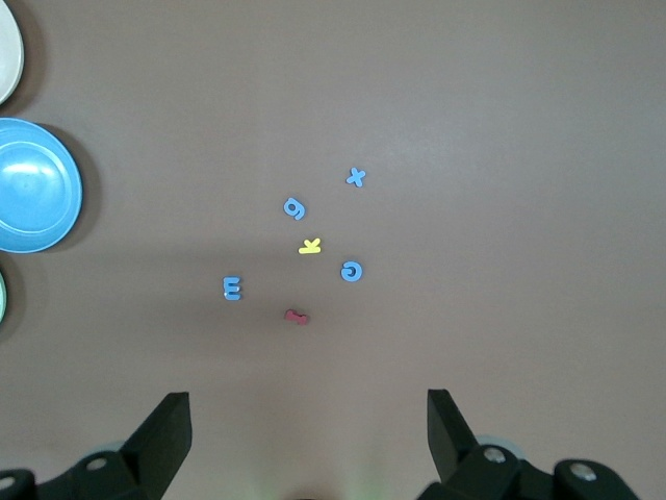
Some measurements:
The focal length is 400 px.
Query: Compute the depth of pixel (25, 229) in camera coordinates.
Result: 24.4 inches
Query: depth of pixel (131, 242)
Result: 24.7 inches
Query: Camera-to-pixel (635, 235) range?
Result: 24.3 inches
